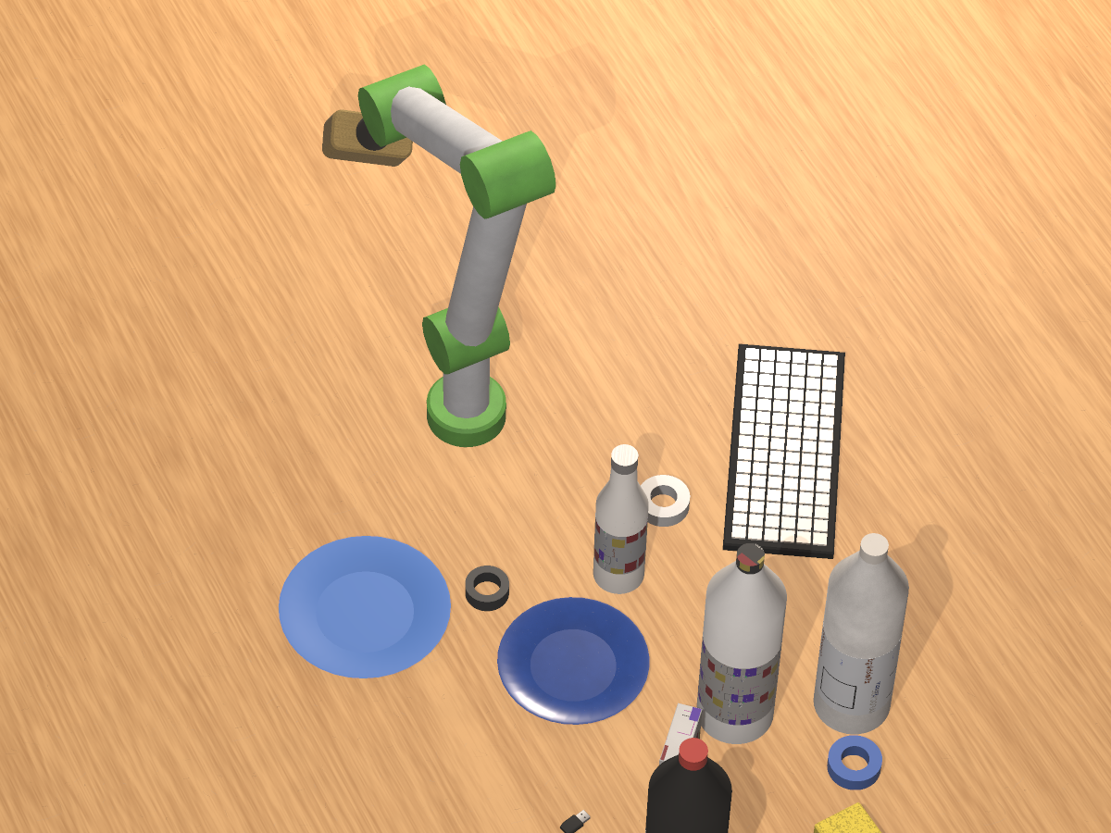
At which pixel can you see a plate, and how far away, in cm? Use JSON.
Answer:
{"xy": [573, 661], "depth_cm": 434.9}

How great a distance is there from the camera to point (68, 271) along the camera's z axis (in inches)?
184.57

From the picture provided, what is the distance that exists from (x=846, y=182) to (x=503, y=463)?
2.030 ft

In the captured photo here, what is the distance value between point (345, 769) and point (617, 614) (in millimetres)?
368

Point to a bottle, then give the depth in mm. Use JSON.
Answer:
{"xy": [620, 526], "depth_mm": 4303}

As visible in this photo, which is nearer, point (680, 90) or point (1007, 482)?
point (1007, 482)

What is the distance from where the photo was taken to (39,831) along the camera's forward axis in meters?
4.207

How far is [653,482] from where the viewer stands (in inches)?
176.57

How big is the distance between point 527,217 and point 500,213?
69.8 cm

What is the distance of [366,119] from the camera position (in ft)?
14.301

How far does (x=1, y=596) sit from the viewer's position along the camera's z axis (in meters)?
4.395

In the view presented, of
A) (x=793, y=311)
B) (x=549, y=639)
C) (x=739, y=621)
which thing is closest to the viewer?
(x=739, y=621)

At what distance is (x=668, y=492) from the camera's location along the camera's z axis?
4.493 m

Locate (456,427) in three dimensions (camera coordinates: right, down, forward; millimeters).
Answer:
(-117, 13, 4510)

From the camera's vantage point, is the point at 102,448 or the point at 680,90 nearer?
the point at 102,448

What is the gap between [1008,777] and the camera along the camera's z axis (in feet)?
14.008

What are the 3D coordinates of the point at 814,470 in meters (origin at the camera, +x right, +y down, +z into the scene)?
(0.307, 0.064, 4.502)

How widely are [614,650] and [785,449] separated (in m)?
0.350

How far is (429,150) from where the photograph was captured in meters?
4.216
